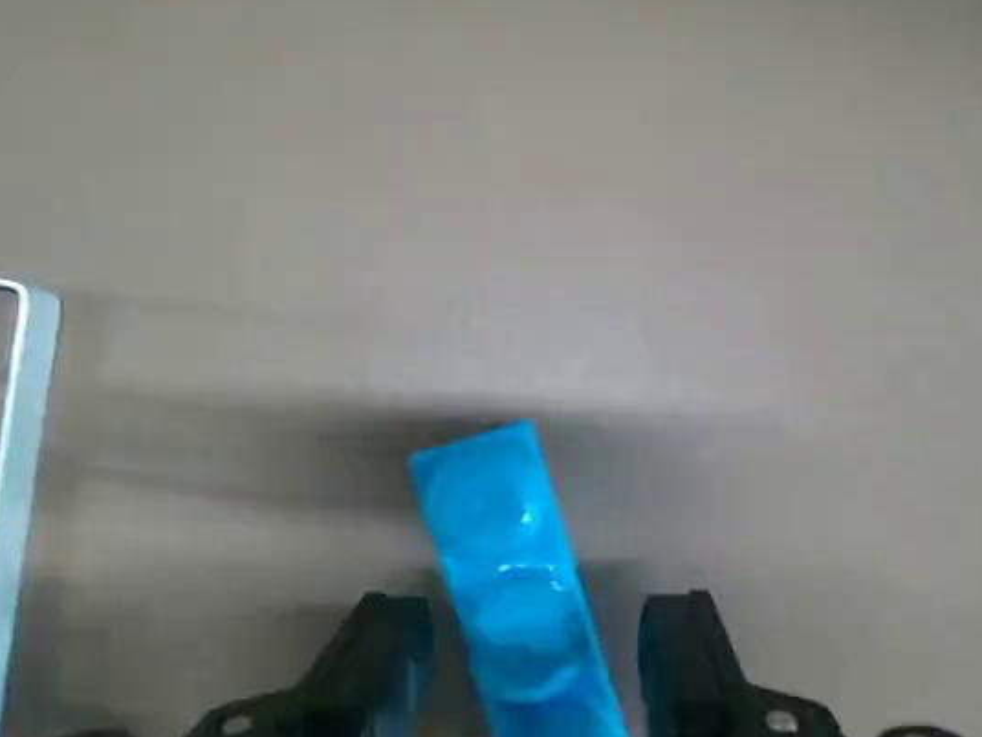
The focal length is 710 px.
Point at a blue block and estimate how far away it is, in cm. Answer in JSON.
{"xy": [482, 488], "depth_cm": 15.7}
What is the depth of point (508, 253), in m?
0.215
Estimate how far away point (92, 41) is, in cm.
20.6
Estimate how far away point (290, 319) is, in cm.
20.8
